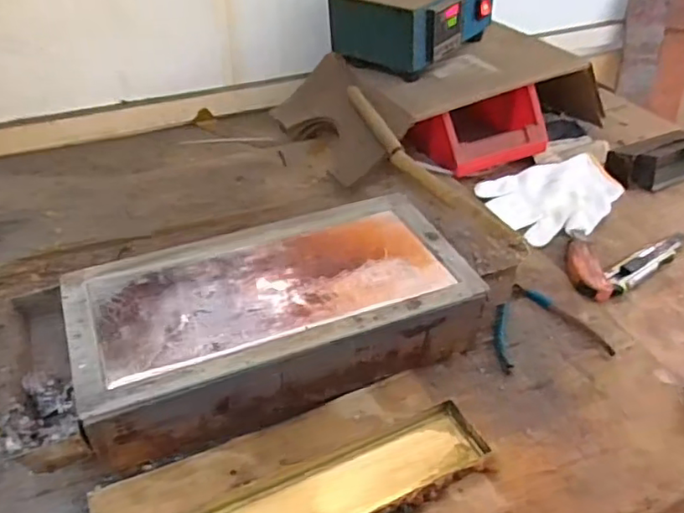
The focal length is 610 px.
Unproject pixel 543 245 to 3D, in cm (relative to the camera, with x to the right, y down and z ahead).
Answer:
(24.7, -1.4, 74.3)

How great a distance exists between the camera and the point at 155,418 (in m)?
0.442

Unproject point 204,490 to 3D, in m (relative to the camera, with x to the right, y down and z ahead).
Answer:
(-0.104, 0.177, 0.457)

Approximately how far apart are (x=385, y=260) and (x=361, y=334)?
0.295 feet

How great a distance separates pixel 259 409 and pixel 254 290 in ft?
0.319

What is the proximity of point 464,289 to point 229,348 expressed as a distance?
202 mm

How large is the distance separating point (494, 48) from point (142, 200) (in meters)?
0.591

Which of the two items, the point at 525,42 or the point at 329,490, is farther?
the point at 525,42

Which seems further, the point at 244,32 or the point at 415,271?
the point at 244,32

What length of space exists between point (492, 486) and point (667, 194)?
1.830 feet

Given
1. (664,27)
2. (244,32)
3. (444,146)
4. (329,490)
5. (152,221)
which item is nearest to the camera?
(329,490)

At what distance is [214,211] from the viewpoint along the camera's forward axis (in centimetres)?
75.8

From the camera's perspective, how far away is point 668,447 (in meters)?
0.486

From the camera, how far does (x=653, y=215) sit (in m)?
0.793

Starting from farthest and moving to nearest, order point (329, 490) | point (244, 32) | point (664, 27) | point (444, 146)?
point (664, 27) → point (244, 32) → point (444, 146) → point (329, 490)

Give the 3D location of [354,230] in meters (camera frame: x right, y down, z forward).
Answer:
(0.012, -0.024, 0.579)

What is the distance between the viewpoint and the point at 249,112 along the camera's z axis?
955 mm

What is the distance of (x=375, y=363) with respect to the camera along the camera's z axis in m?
0.505

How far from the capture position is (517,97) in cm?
86.5

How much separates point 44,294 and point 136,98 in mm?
479

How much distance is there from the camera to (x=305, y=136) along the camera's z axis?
35.92 inches

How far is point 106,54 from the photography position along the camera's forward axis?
85.8 cm
